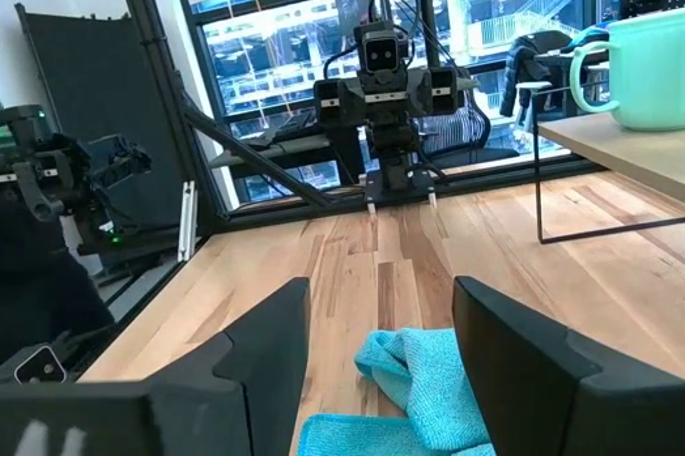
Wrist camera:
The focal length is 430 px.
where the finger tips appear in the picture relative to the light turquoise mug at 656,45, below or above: below
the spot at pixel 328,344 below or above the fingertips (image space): below
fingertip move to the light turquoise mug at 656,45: 0.228 metres to the right, 0.069 metres up, 0.254 metres forward
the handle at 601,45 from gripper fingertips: 0.359 metres
